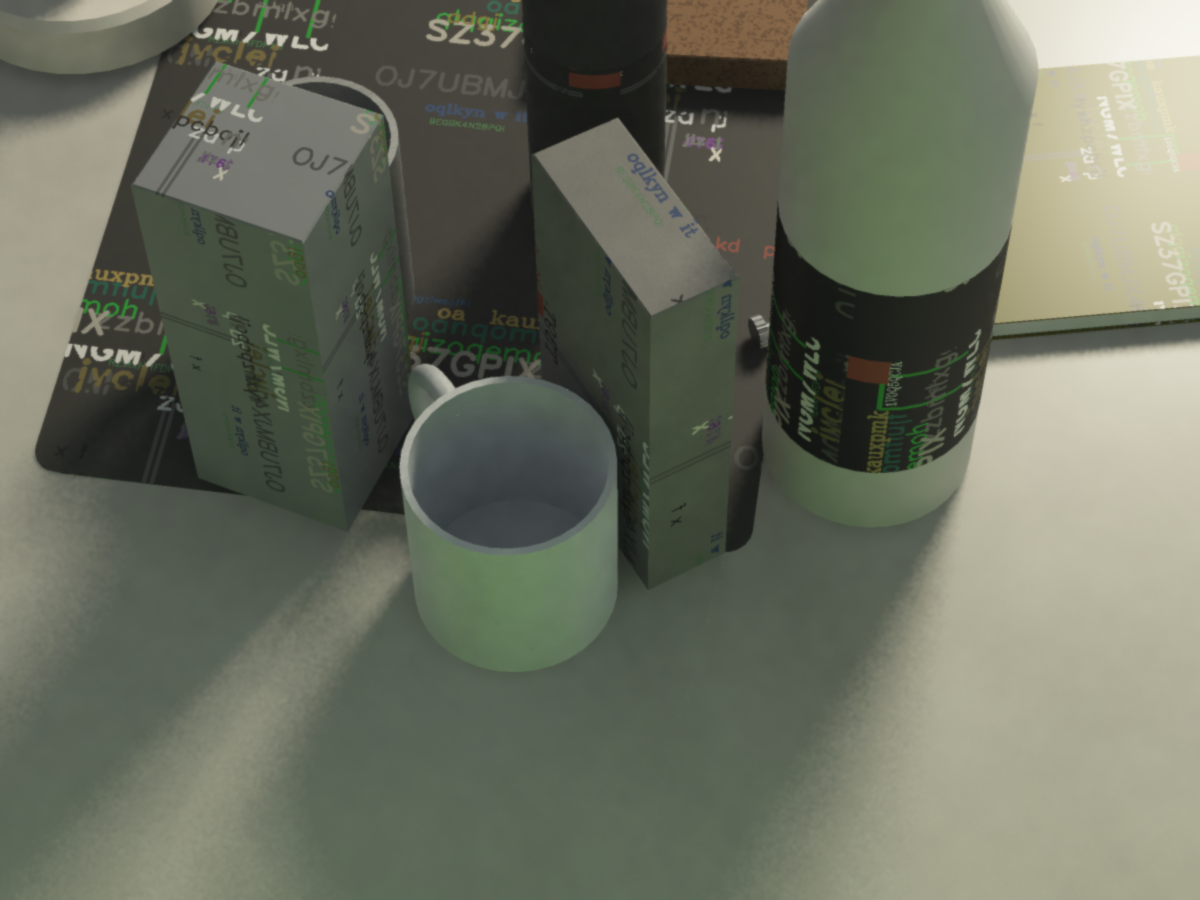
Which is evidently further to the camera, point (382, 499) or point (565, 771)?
point (382, 499)

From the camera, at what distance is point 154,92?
1.27 metres

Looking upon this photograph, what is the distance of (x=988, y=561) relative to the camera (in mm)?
1122

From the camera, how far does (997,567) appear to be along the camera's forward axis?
3.676 feet

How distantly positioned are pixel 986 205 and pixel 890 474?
0.16 meters

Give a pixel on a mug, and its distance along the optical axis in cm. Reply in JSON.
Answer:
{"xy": [508, 496], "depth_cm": 113.3}

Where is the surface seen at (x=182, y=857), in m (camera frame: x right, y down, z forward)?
(-0.160, 0.156, 1.049)

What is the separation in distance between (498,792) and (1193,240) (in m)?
0.40

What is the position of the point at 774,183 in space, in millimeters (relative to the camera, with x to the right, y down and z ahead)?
(79, -120, 1237)

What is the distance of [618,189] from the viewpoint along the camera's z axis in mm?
998

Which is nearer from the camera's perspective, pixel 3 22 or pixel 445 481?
pixel 445 481

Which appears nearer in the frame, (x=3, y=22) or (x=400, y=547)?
(x=400, y=547)

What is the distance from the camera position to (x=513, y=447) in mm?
1104

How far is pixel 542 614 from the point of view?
1061 millimetres

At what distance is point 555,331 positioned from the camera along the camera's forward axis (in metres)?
1.08

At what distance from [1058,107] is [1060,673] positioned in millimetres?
290

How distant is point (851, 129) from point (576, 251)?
122 millimetres

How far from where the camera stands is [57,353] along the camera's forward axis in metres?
1.19
